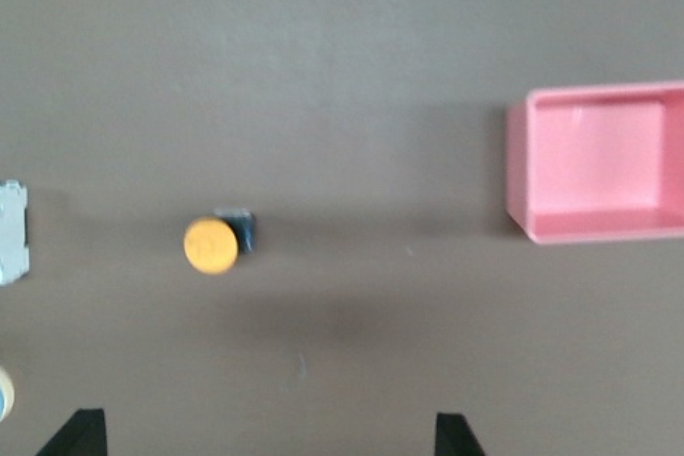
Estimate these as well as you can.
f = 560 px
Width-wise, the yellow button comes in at four centimetres.
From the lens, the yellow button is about forty centimetres away.
